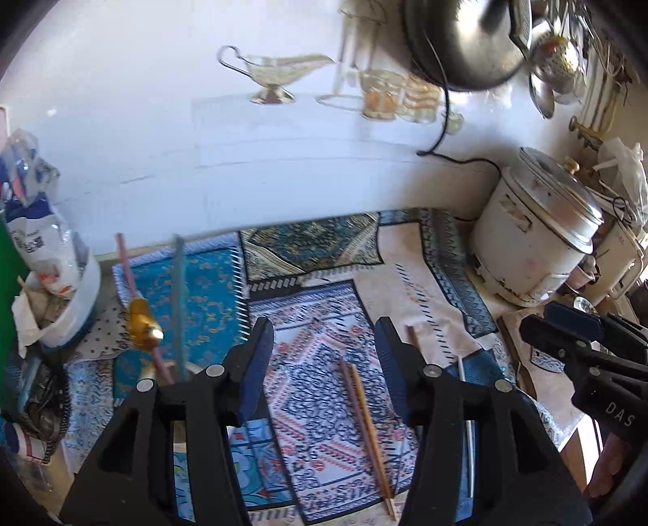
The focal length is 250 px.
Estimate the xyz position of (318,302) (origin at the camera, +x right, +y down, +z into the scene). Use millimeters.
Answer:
(-9, 64, 374)

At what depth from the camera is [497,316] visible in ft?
1.28

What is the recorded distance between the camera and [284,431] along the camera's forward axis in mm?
242

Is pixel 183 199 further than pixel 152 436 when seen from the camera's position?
Yes

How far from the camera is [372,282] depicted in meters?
0.41

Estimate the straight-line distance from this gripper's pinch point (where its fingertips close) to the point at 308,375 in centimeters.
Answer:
20.2

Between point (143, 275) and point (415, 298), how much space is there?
1.526ft

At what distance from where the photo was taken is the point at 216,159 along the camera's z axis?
285 millimetres

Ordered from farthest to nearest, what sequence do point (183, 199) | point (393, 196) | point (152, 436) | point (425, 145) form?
point (393, 196) > point (425, 145) > point (183, 199) > point (152, 436)

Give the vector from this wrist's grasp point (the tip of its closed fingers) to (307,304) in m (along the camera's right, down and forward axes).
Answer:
(-0.026, 0.030, 0.239)

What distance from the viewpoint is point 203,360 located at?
0.28 m

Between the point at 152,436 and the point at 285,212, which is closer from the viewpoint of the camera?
the point at 152,436

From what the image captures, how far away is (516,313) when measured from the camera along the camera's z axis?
1.236 feet

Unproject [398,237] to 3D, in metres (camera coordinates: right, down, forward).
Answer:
(0.143, -0.044, 0.466)

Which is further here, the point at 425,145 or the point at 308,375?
the point at 425,145

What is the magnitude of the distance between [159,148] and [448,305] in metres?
0.50

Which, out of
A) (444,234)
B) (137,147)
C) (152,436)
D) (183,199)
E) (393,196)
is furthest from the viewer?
(444,234)

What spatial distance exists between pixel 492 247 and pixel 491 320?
0.14 metres

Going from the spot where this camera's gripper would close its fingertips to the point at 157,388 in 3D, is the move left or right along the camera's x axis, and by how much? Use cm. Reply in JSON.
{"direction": "left", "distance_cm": 5.7}

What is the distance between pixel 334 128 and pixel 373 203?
0.16 meters

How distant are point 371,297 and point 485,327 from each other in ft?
0.73

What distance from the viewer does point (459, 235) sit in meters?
0.45

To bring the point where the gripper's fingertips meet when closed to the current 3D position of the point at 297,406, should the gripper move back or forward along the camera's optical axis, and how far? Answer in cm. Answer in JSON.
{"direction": "forward", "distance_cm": 13.5}

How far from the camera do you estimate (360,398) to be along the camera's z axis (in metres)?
0.28

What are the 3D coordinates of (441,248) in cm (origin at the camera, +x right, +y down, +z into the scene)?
(22.7, -2.3, 44.8)

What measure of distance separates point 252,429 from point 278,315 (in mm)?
166

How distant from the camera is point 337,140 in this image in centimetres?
31.5
